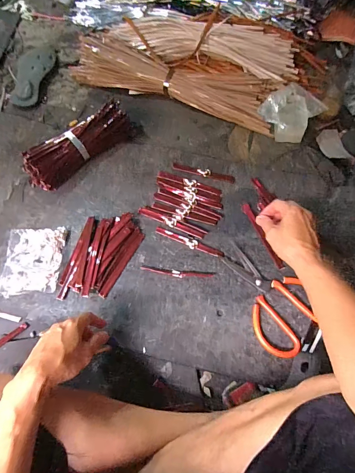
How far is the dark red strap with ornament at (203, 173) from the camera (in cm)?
67.5
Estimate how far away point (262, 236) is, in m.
0.614
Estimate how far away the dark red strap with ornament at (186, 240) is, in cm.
62.6
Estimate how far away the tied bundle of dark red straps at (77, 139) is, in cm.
68.8
